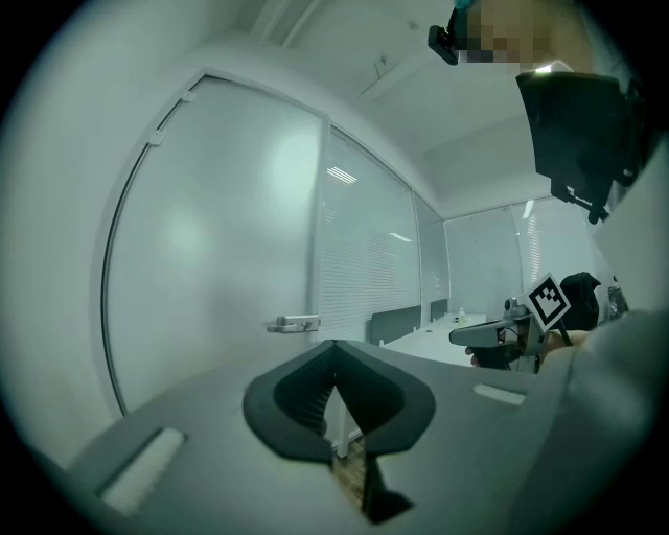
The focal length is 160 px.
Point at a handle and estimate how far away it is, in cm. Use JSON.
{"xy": [293, 324], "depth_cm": 58.7}
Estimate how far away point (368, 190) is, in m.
1.110
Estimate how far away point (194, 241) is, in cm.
46.1
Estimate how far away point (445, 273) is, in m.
2.063
